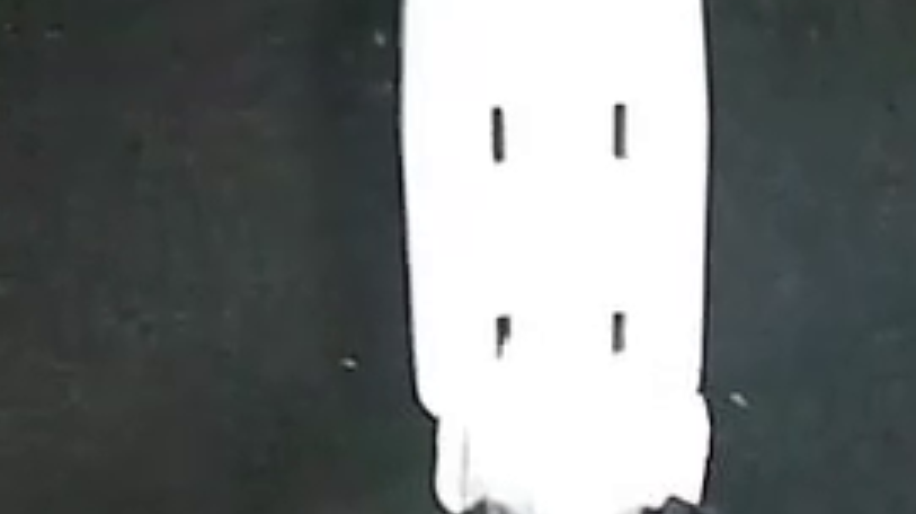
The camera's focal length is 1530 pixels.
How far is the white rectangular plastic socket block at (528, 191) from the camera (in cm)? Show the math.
Physical span ≈ 2.9 cm
Opposite edges: (407, 191), (704, 191)
Span in the image = 704 − 407 = 297 px
Distance from the camera = focal length × physical span / span in the image = 1530 × 2.9 / 297 = 14.9 cm
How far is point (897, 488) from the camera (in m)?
0.196
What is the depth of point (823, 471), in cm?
19.3
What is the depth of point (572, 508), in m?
0.133
